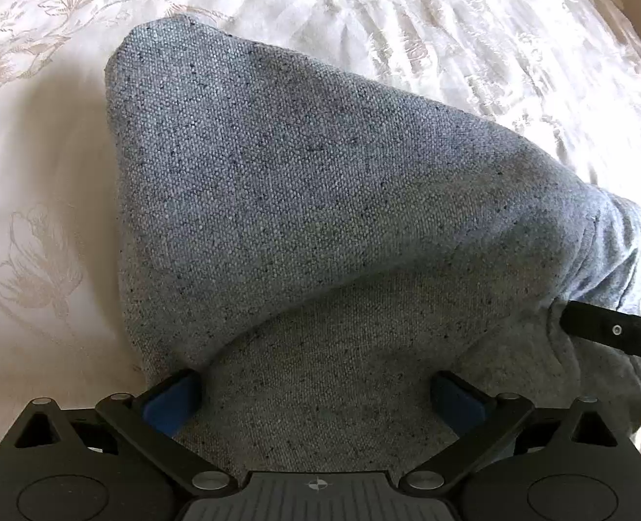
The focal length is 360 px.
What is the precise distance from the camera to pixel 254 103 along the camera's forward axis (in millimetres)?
97

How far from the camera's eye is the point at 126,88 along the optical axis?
89 mm

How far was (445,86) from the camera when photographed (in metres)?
0.20

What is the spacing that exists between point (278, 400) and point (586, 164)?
0.937 ft

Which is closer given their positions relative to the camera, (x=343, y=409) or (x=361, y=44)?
(x=343, y=409)

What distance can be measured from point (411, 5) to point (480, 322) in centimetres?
23.3

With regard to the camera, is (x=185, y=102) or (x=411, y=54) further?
(x=411, y=54)

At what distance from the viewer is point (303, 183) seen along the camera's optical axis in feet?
0.34

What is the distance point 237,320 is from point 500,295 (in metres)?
0.10

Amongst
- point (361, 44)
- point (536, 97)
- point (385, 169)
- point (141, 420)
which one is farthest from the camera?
point (536, 97)

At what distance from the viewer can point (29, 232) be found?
114mm

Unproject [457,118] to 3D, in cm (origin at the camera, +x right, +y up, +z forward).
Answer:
(4.5, 4.9, 10.9)

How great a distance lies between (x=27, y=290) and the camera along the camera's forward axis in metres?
0.11

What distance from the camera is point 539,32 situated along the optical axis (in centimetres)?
27.8

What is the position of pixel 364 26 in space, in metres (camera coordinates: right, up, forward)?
(0.027, 0.149, 0.193)

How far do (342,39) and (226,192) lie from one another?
0.474ft

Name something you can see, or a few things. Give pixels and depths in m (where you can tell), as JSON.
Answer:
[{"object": "grey-blue speckled pants", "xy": [320, 185], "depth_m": 0.104}, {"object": "white flowered bedspread", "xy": [4, 258]}]

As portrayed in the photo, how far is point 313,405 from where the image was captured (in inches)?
4.75
